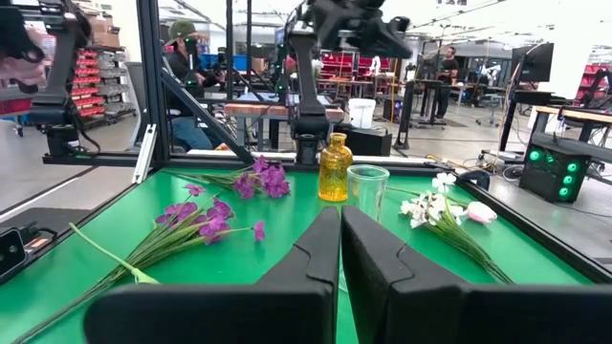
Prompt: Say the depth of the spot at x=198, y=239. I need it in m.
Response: About 0.418 metres

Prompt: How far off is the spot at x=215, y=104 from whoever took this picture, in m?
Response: About 2.090 metres

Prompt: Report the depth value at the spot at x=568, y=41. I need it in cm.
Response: About 327.1 centimetres

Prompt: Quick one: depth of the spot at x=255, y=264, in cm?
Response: About 39.9 centimetres

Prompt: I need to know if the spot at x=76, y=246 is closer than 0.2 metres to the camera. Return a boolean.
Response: False

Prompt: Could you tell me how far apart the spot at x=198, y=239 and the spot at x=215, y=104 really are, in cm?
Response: About 181.3 centimetres

